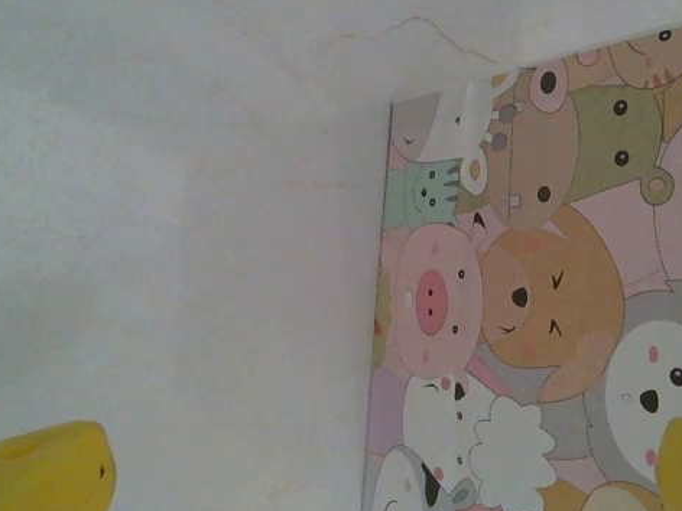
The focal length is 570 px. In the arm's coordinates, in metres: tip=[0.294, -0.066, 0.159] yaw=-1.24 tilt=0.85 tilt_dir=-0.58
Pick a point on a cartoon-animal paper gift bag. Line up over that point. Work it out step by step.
Cartoon-animal paper gift bag: at (607, 283)
Going straight down, the gripper lands at: (112, 346)
Gap right in the image ≈ 0.121 m
Gap up in the image ≈ 0.021 m
Image right, in the arm's axes = (cos(yaw), sin(yaw)) = (cos(-1.24), sin(-1.24)) = (0.325, -0.946)
Image up, in the arm's axes = (-sin(yaw), cos(yaw)) = (0.946, 0.325)
Move = gap right × image right + gap up × image up = 0.121 × (0.325, -0.946) + 0.021 × (0.946, 0.325) = (0.059, -0.108) m
New position = tip + move = (0.294, -0.066) + (0.059, -0.108) = (0.353, -0.174) m
Distance to move = √(0.059² + (-0.108)²) = 0.123 m
Lined up before the move (within 0.02 m)? 0.123 ≥ 0.02, so no
